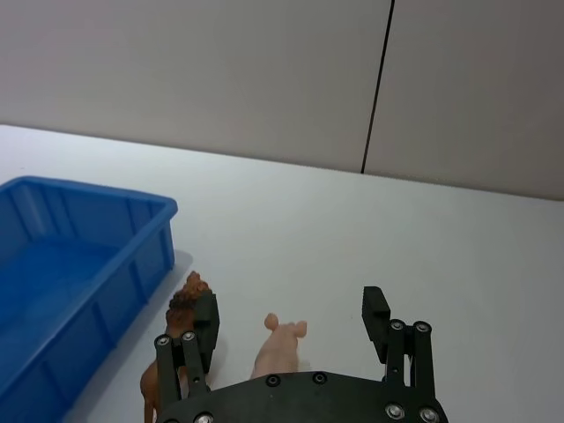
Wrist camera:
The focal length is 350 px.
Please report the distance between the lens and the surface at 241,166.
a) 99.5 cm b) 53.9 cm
b)

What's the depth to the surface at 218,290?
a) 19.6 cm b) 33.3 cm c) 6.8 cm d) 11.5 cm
b)

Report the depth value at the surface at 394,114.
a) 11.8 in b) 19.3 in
b)

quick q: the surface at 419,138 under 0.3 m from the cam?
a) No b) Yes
a)

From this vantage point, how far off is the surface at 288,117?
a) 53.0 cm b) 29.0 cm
a)

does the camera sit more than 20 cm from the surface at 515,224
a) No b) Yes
b)

